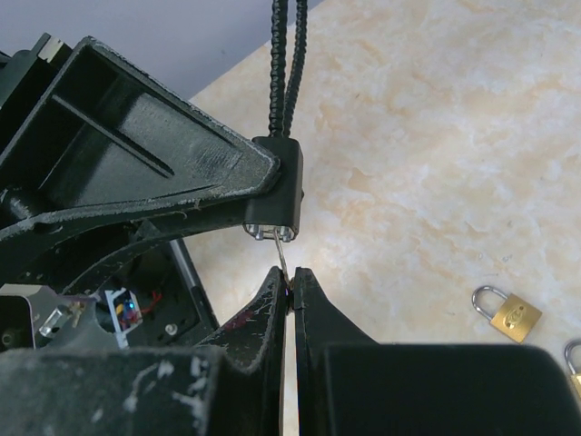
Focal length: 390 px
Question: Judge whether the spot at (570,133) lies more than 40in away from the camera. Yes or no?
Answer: No.

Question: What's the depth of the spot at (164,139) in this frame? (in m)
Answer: 0.138m.

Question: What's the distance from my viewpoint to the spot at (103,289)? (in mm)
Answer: 562mm.

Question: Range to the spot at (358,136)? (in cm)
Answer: 51.8cm.

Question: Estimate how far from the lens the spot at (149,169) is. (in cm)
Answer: 13.7cm.

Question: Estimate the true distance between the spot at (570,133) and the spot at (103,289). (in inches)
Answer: 24.5in.

